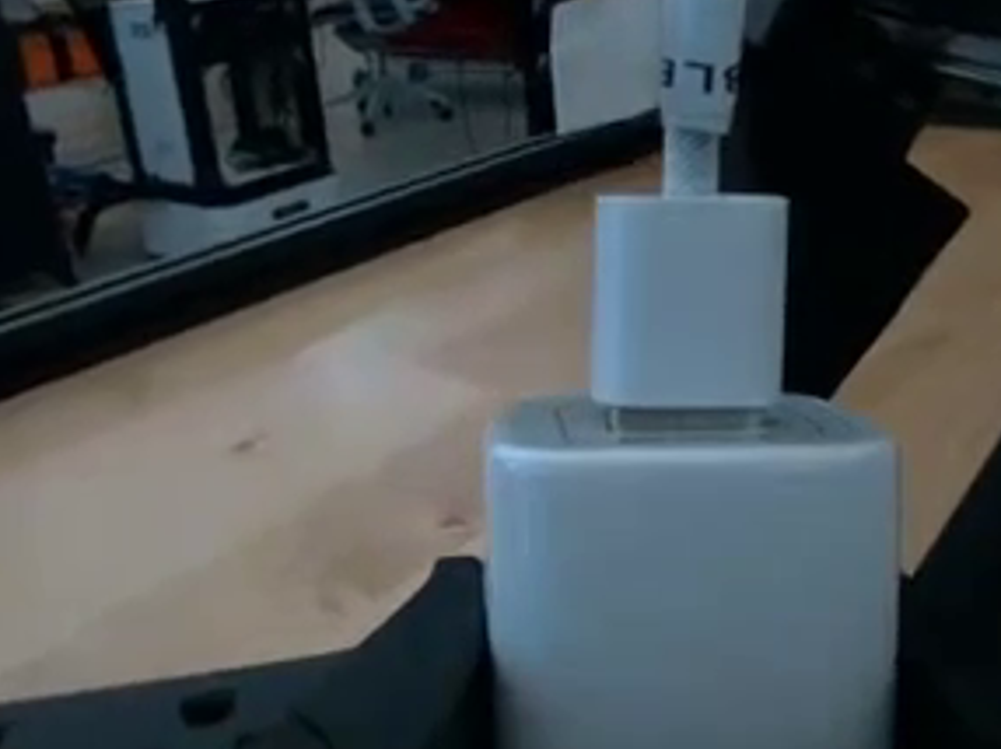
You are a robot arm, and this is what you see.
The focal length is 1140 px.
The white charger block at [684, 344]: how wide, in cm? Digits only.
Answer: 1.5
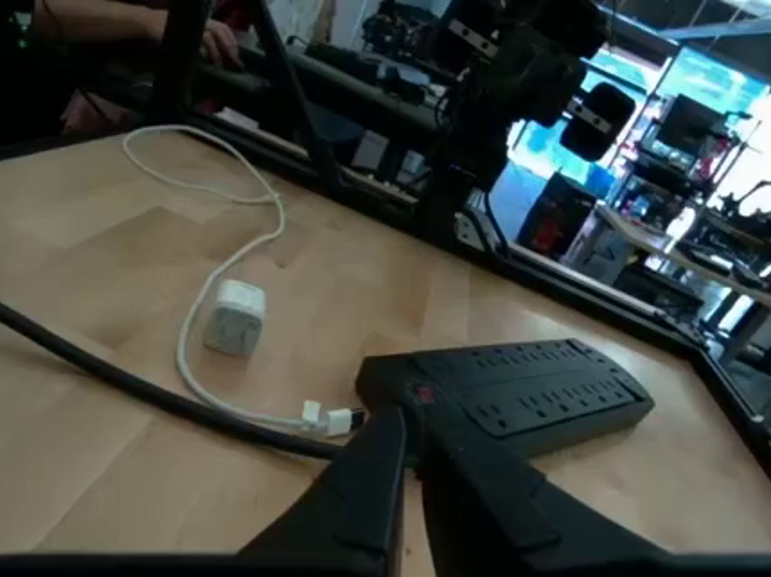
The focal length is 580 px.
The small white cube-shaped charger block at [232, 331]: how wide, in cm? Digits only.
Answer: 3.1
